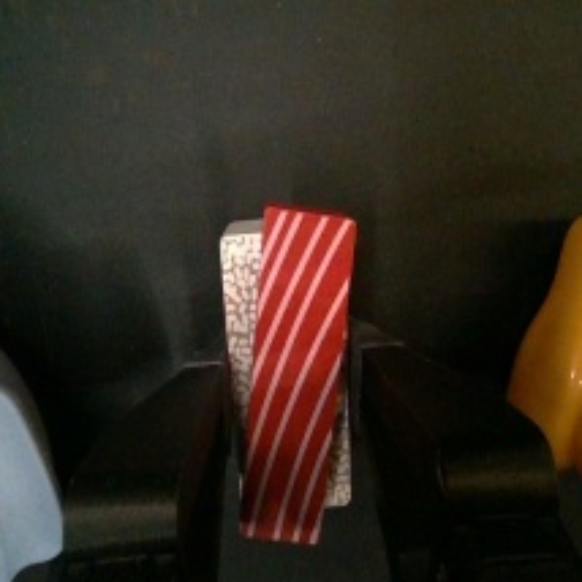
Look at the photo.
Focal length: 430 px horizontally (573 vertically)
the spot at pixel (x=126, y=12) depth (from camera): 13.0 centimetres
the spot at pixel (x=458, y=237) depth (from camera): 14.1 centimetres
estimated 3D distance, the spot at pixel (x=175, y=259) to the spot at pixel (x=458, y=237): 9.5 centimetres
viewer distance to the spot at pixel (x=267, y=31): 13.0 centimetres
